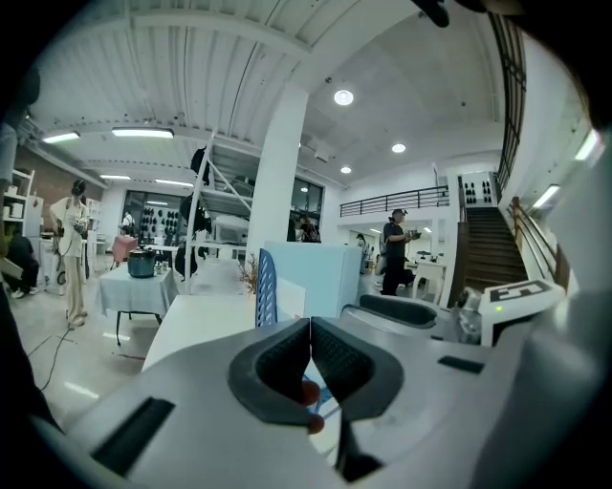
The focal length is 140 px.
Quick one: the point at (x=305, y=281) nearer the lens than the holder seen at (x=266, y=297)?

yes

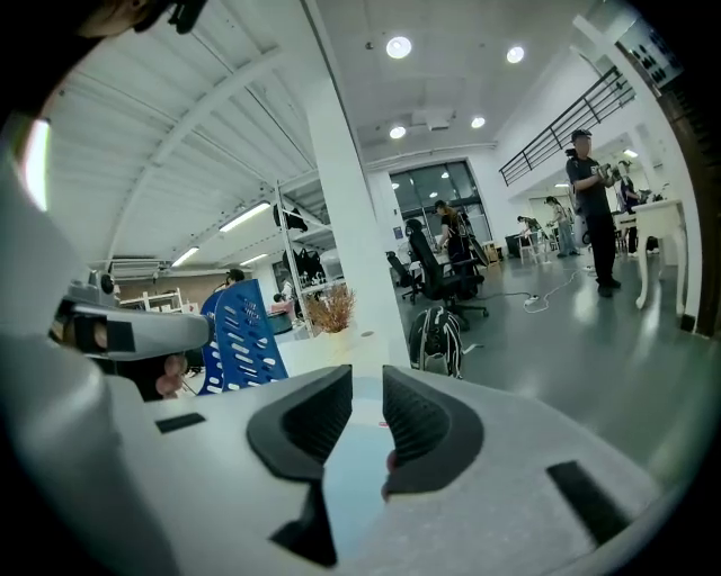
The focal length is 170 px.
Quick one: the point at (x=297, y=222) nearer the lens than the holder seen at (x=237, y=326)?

no

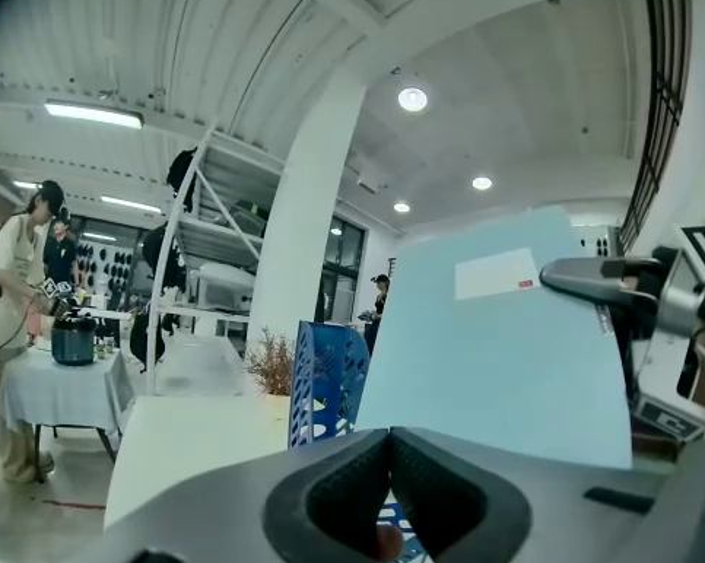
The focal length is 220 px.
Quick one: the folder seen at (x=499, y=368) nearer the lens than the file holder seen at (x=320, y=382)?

yes

